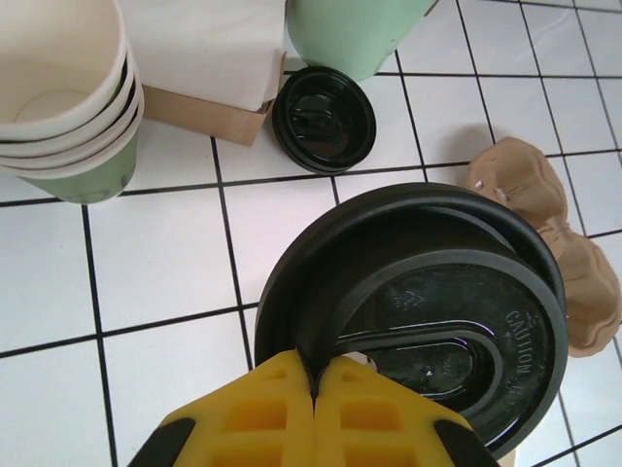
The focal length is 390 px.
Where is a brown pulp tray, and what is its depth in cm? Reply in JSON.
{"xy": [512, 174], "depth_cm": 38.9}
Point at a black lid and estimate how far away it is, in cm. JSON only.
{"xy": [323, 114], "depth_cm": 33.0}
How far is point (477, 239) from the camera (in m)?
0.09
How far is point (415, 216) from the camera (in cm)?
9.6
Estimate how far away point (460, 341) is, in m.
0.10
